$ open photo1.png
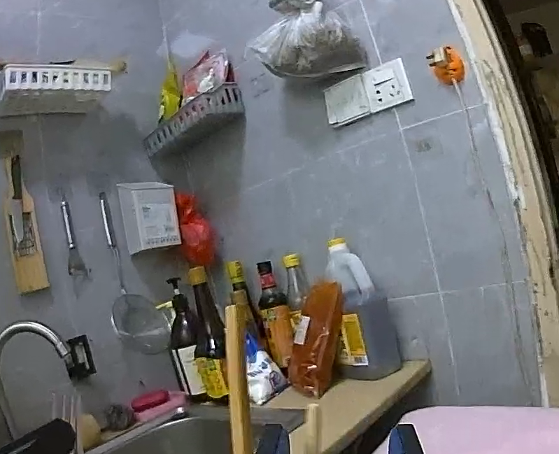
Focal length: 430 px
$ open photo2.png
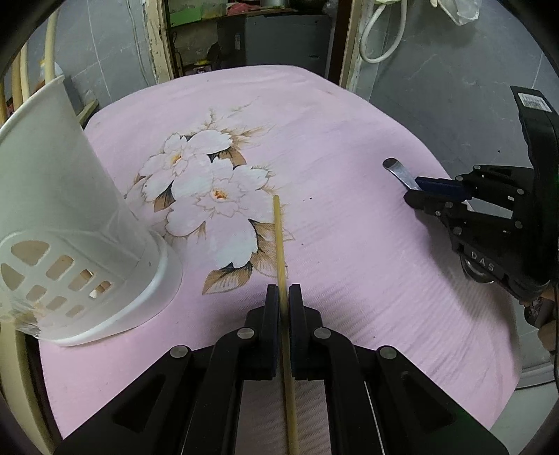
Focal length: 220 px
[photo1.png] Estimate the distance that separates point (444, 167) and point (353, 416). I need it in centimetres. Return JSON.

{"result_cm": 43.0}

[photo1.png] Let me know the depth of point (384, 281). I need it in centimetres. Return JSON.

{"result_cm": 77.0}

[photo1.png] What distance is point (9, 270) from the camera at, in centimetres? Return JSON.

{"result_cm": 72.4}

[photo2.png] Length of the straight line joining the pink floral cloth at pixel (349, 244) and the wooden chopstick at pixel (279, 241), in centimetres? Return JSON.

{"result_cm": 4.9}

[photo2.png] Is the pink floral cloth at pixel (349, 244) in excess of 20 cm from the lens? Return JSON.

{"result": false}

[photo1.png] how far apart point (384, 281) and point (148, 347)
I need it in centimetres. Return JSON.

{"result_cm": 51.4}

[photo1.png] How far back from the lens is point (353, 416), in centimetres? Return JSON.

{"result_cm": 55.0}

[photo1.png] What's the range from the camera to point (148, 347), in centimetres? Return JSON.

{"result_cm": 87.9}

